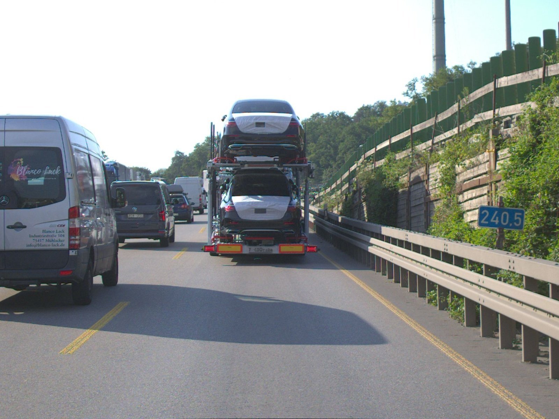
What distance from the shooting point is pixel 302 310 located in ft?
52.0

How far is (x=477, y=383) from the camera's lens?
9.84 meters

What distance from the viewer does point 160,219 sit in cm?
3459

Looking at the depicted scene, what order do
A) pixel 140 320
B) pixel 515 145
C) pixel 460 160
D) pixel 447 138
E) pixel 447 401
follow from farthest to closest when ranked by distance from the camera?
pixel 447 138
pixel 460 160
pixel 515 145
pixel 140 320
pixel 447 401

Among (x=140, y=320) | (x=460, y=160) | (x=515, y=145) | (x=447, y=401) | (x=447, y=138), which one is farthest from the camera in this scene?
(x=447, y=138)

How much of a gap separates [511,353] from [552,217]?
3088mm

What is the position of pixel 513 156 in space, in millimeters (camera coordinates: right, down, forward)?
(3142, -709, 16099)

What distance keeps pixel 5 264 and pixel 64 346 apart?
130 inches

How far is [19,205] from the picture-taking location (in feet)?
49.4

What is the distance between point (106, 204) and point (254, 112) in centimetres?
726

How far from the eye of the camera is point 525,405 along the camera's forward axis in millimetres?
8767

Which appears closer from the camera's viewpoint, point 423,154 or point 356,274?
point 356,274

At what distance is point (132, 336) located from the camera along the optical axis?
42.2 feet

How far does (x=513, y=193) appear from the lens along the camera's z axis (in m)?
16.0

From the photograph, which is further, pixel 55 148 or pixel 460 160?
pixel 460 160

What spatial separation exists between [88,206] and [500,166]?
6.49 m

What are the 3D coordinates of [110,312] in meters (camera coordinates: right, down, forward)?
(-2.22, 1.35, 15.77)

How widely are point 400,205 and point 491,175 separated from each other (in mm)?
9932

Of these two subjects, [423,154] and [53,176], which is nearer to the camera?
[53,176]

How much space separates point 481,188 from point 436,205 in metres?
5.04

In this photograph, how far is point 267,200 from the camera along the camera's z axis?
26.0m

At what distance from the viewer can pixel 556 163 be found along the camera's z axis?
15.1m

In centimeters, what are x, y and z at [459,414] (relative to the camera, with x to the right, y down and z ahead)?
(126, 143, 840)
